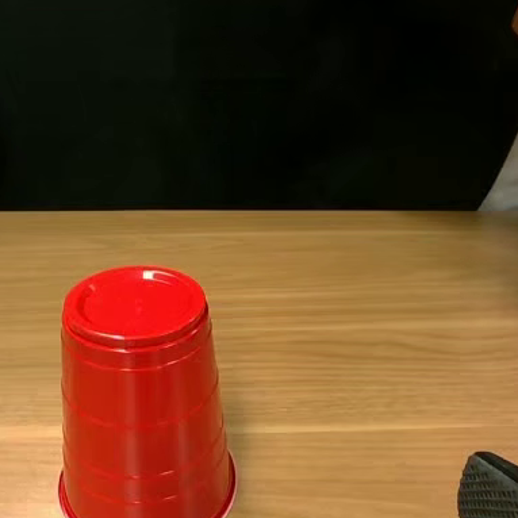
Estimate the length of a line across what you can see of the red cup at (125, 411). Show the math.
Actual span ≈ 6.9 cm
Edge pixels: (64, 411), (221, 411)
Apparent span = 221 - 64 = 157 px
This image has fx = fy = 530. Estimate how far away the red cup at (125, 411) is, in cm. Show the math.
Distance = focal length * actual span / apparent span = 530 * 6.9 / 157 = 23.3 cm
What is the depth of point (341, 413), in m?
0.33
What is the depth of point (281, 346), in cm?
39.1
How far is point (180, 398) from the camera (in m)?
0.22
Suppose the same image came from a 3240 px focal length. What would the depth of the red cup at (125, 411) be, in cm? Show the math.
Distance = focal length * actual span / apparent span = 3240 * 6.9 / 157 = 142.4 cm
